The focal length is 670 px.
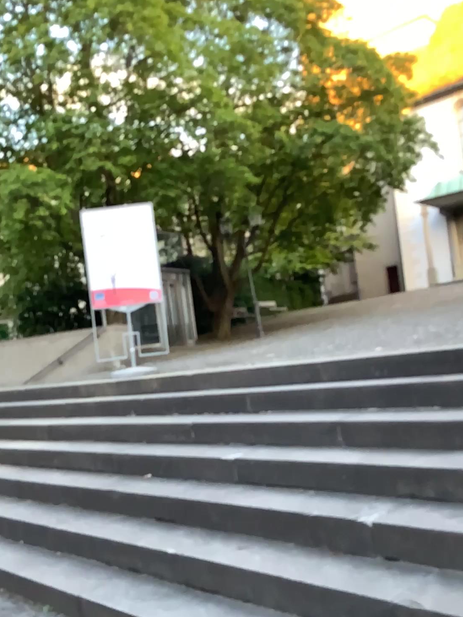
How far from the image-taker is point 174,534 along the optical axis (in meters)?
3.45

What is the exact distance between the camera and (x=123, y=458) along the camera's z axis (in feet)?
15.6

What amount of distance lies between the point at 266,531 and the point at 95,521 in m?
1.29

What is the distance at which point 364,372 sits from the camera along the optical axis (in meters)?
4.14

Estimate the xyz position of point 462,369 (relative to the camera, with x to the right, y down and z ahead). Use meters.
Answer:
(1.24, 0.33, 3.60)

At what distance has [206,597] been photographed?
291 cm

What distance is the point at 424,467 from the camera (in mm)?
3033

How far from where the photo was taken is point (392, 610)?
2265 mm

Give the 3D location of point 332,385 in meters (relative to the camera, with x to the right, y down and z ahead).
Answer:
(0.65, 0.49, 4.26)

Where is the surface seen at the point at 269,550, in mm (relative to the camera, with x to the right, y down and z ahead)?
(170, 1088, 2970)

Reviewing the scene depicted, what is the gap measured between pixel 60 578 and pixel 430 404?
2157 millimetres

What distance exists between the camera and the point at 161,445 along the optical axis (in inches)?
184

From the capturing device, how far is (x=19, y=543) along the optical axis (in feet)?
13.8

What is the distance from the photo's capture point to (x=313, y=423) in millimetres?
3965
